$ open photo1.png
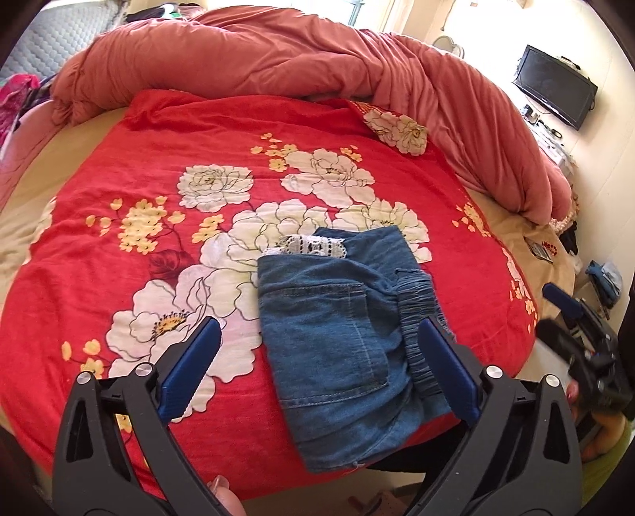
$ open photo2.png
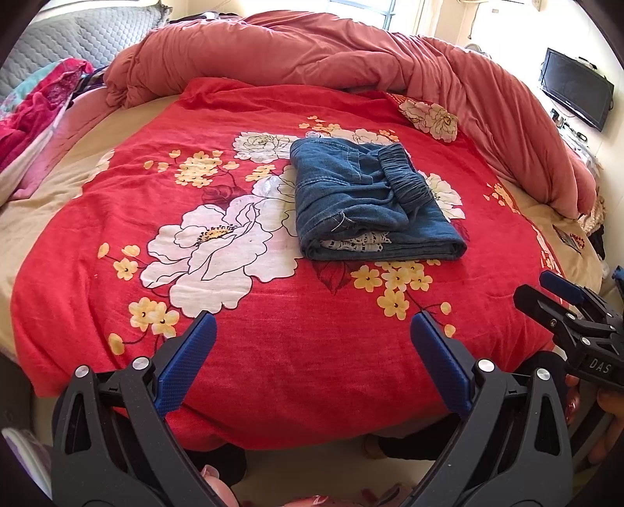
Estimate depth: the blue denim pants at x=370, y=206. 188 millimeters
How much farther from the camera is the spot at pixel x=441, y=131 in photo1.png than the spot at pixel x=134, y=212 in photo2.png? 326 millimeters
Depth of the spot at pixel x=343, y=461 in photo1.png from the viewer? 121 millimeters
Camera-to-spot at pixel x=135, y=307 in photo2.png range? 147 millimeters
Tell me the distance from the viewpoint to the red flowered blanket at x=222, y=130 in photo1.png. 414 millimeters
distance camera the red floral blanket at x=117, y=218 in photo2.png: 190 millimeters
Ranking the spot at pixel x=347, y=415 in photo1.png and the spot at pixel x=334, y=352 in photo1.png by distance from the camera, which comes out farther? The spot at pixel x=334, y=352 in photo1.png
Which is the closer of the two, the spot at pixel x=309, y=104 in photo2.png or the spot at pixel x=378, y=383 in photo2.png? The spot at pixel x=378, y=383 in photo2.png
